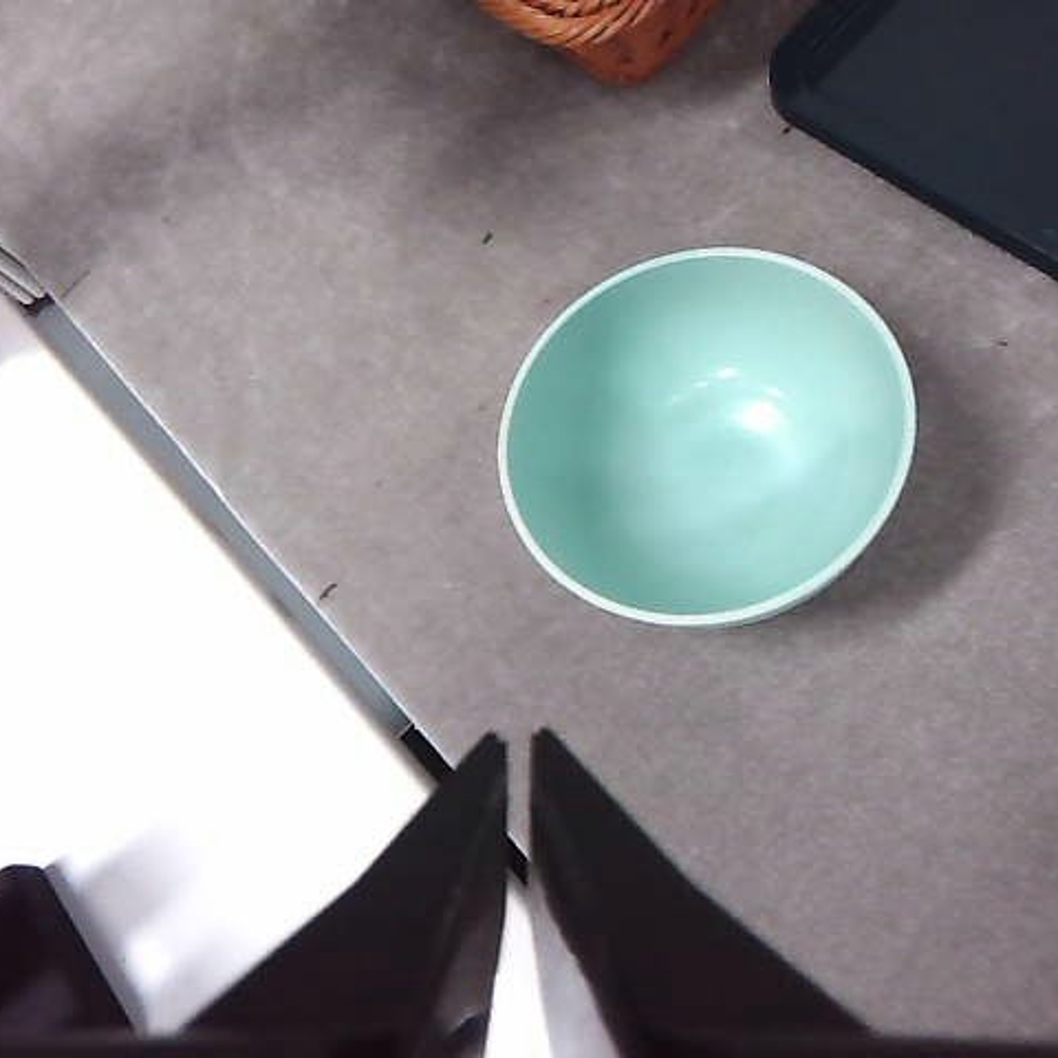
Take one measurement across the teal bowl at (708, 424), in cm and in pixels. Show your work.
Physical size ≈ 12.3 cm
Edges: (501, 437), (913, 437)
Size in the image = 913 − 501 = 412 px
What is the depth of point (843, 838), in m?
0.290
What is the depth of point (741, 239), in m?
0.370
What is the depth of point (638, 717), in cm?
32.2
